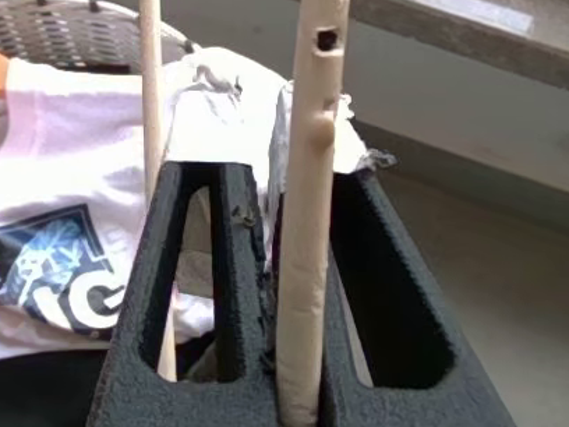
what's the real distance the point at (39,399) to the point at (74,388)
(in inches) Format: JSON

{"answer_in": 0.8}

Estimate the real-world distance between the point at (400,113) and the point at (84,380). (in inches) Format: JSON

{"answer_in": 19.1}

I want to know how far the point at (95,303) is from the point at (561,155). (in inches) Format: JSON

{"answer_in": 21.0}

